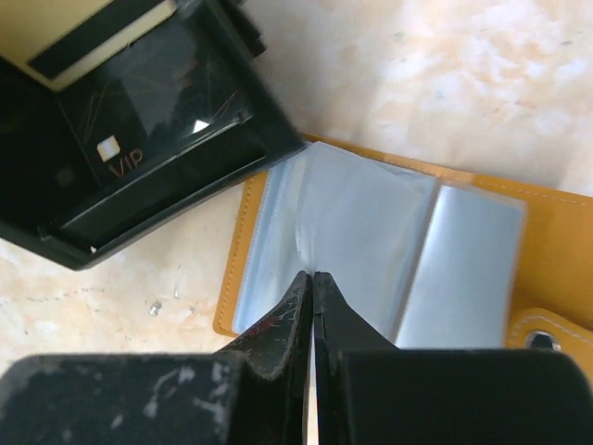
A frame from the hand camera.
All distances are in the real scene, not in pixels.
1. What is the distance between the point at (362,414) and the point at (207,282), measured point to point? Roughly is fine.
182 millimeters
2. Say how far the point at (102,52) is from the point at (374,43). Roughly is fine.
131 millimeters
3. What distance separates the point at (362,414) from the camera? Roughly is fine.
31 millimeters
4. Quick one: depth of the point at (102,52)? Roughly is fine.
200 millimeters
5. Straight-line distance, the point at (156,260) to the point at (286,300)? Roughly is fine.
121 millimeters
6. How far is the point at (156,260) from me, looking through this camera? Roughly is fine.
211 millimeters
